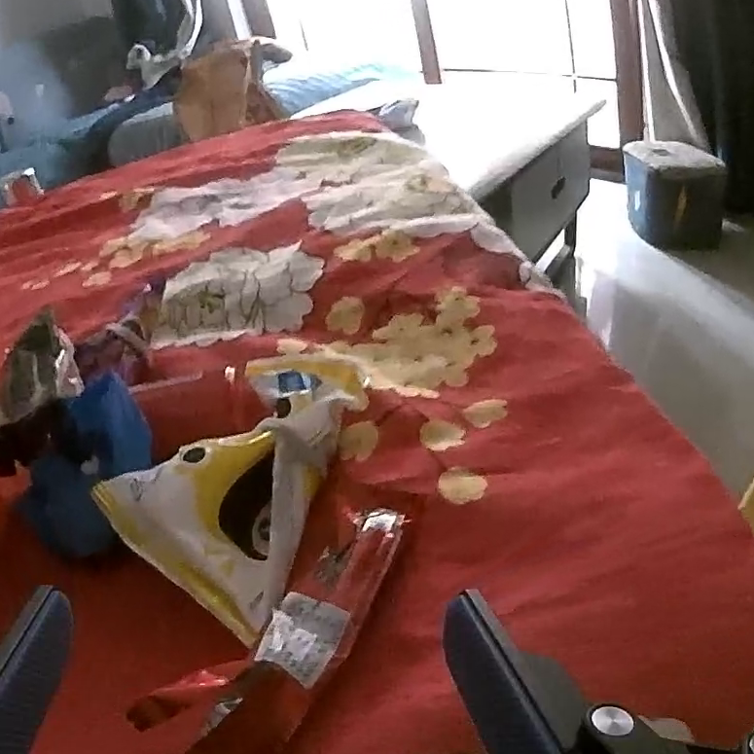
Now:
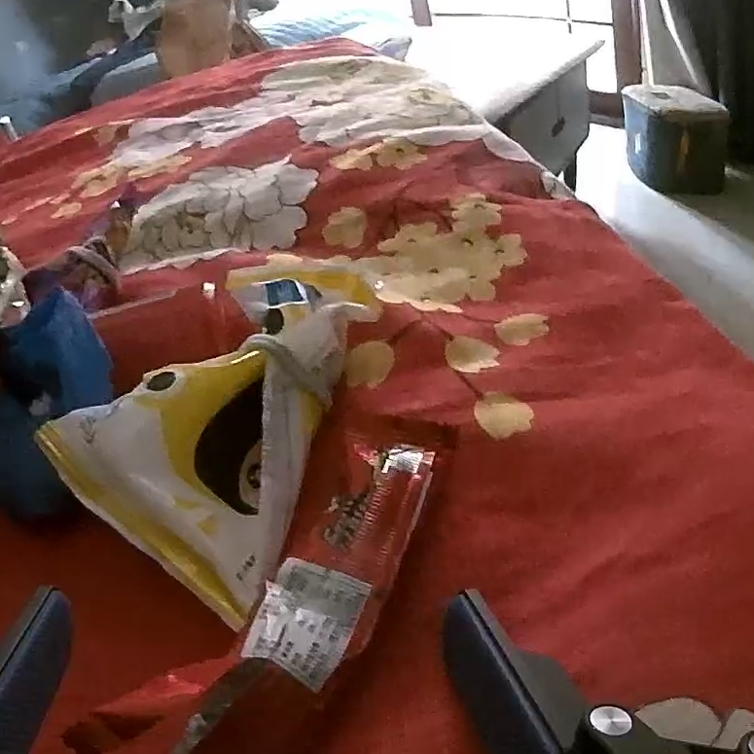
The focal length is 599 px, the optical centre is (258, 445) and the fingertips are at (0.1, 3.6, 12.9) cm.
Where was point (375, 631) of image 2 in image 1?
[353, 647]
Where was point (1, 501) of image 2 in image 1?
[53, 541]
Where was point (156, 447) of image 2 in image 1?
[189, 506]
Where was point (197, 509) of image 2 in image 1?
[219, 555]
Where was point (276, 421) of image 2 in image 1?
[283, 488]
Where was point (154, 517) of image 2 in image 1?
[187, 560]
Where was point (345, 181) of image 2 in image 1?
[347, 271]
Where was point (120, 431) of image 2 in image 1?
[161, 493]
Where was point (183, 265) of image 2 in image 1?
[205, 343]
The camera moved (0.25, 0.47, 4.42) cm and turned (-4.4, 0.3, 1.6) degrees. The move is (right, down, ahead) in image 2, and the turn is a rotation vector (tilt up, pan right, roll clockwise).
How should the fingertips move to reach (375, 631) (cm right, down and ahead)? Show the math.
Same point in image 1: (353, 647)
Lens distortion: too large to triangulate
Depth ≈ 12.0 cm
Right of the camera ≈ 2.5 cm
Down from the camera ≈ 3.9 cm
From the fingertips = (right, down, depth) - fingertips = (2.5, 3.9, 12.0) - (0.1, 3.6, 12.9) = (2.4, 0.3, -0.9) cm
Would closing now pinch that exact spot? maybe
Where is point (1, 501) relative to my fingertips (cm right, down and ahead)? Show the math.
Same point in image 1: (53, 541)
Lens distortion: too large to triangulate
Depth ≈ 17.2 cm
Right of the camera ≈ -7.9 cm
Down from the camera ≈ 1.7 cm
From the fingertips = (right, down, depth) - fingertips = (-7.9, 1.7, 17.2) - (0.1, 3.6, 12.9) = (-8.0, -1.9, 4.3) cm
Would closing now pinch that exact spot? no
